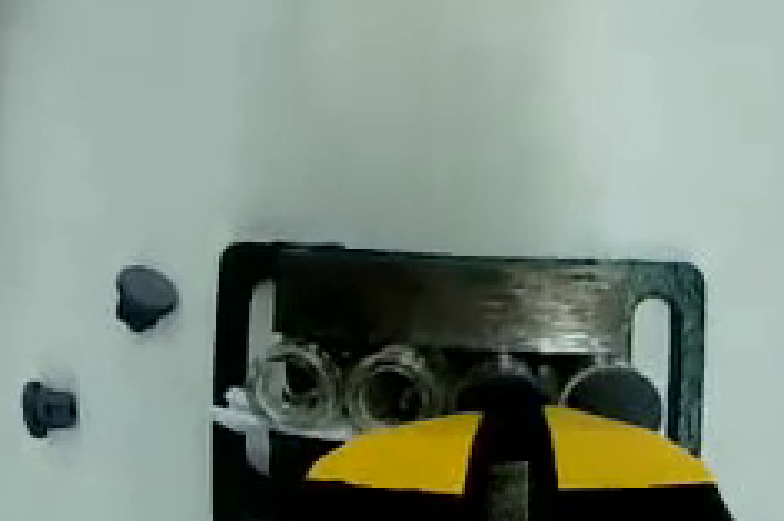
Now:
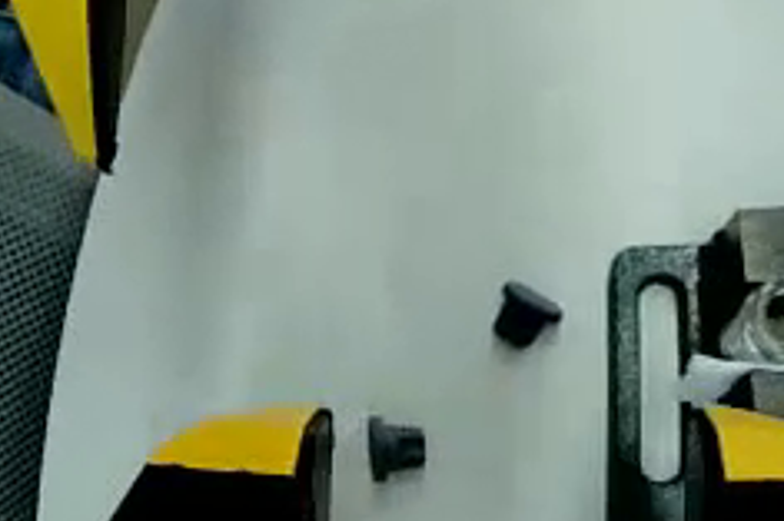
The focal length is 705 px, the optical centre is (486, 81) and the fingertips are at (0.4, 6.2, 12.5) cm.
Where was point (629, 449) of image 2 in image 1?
[235, 442]
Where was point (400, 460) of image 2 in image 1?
[50, 423]
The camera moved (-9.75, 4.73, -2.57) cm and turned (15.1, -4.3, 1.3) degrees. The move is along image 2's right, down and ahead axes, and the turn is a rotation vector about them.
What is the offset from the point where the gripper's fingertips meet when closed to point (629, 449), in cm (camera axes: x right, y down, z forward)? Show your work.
In image 1: (235, 442)
Lens distortion: too large to triangulate
Depth by eye ≈ 17.1 cm
Right of the camera ≈ 3.9 cm
Down from the camera ≈ 10.1 cm
Offset = (right, down, depth) − fingertips = (3.9, 10.1, 17.1) − (0.4, 6.2, 12.5) = (3.5, 3.9, 4.6) cm
Between the fingers? no
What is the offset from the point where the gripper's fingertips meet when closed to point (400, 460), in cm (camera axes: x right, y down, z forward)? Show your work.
In image 1: (50, 423)
Lens distortion: too large to triangulate
Depth by eye ≈ 16.8 cm
Right of the camera ≈ -2.3 cm
Down from the camera ≈ 10.1 cm
Offset = (right, down, depth) − fingertips = (-2.3, 10.1, 16.8) − (0.4, 6.2, 12.5) = (-2.7, 3.9, 4.3) cm
Between the fingers? no
